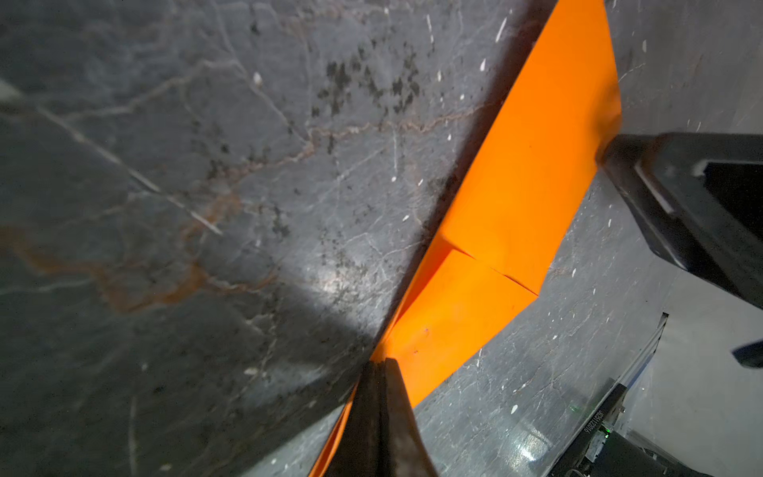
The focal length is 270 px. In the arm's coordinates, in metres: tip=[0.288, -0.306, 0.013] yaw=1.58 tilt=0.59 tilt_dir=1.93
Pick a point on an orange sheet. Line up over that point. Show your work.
Orange sheet: at (481, 274)
Spot straight below the gripper: (372, 372)
Gap right in the image ~ 0.050 m
Gap up in the image ~ 0.027 m
Image right, in the arm's axes = (cos(yaw), sin(yaw)) = (cos(1.58), sin(1.58)) = (-0.009, 1.000)
Image up, in the arm's axes = (-sin(yaw), cos(yaw)) = (-1.000, -0.009)
Move = gap right * image right + gap up * image up = 0.050 * (-0.009, 1.000) + 0.027 * (-1.000, -0.009) = (-0.027, 0.050) m
New position = tip + move = (0.288, -0.306) + (-0.027, 0.050) = (0.261, -0.256) m
Distance to move = sqrt((-0.027)**2 + 0.050**2) = 0.057 m
Lined up before the move (within 0.02 m)? 0.057 >= 0.02, so no
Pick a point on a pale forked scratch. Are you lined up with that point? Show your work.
Pale forked scratch: at (78, 136)
Spot straight below the gripper: (372, 372)
Gap right in the image ~ -0.058 m
Gap up in the image ~ 0.076 m
Image right, in the arm's axes = (cos(yaw), sin(yaw)) = (cos(1.58), sin(1.58)) = (-0.009, 1.000)
Image up, in the arm's axes = (-sin(yaw), cos(yaw)) = (-1.000, -0.009)
Move = gap right * image right + gap up * image up = -0.058 * (-0.009, 1.000) + 0.076 * (-1.000, -0.009) = (-0.075, -0.059) m
New position = tip + move = (0.288, -0.306) + (-0.075, -0.059) = (0.213, -0.365) m
Distance to move = sqrt((-0.075)**2 + (-0.059)**2) = 0.095 m
Lined up (within 0.02 m)? 0.095 >= 0.02, so no
